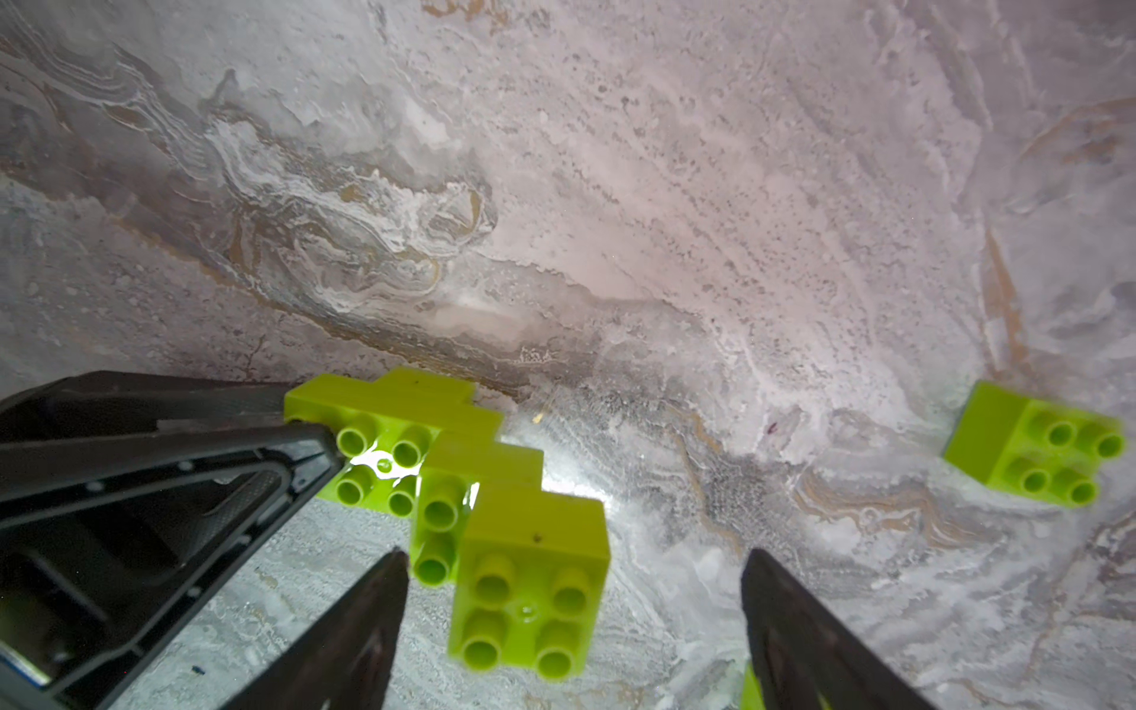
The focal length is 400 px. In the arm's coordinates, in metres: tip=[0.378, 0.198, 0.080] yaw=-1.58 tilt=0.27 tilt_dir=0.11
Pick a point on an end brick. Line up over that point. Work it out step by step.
End brick: at (531, 578)
Spot straight below the gripper: (571, 574)
Gap right in the image ≈ -0.008 m
Gap up in the image ≈ 0.008 m
Image right, in the arm's axes = (cos(yaw), sin(yaw)) = (cos(-1.58), sin(-1.58)) = (-0.009, -1.000)
Image up, in the arm's axes = (-sin(yaw), cos(yaw)) = (1.000, -0.009)
Move = gap right × image right + gap up × image up = -0.008 × (-0.009, -1.000) + 0.008 × (1.000, -0.009) = (0.008, 0.008) m
New position = tip + move = (0.378, 0.198) + (0.008, 0.008) = (0.386, 0.206) m
Distance to move = √(0.008² + 0.008²) = 0.011 m
Lined up to begin with (within 0.02 m)? 0.011 < 0.02, so yes
